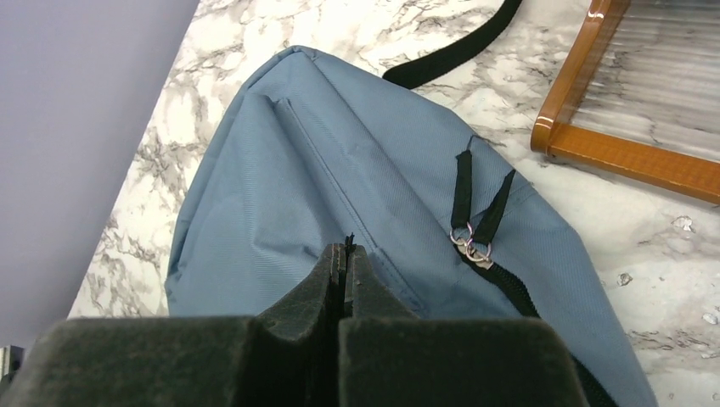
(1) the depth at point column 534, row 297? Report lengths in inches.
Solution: The depth is 7.2 in.
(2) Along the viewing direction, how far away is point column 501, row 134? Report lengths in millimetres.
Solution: About 282 mm.
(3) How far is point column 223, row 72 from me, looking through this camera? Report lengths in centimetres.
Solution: It's roughly 50.2 cm from the lens.
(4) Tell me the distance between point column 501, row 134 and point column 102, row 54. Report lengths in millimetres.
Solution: They're about 604 mm apart.
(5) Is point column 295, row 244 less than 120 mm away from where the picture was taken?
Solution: no
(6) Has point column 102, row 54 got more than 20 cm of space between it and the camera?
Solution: yes
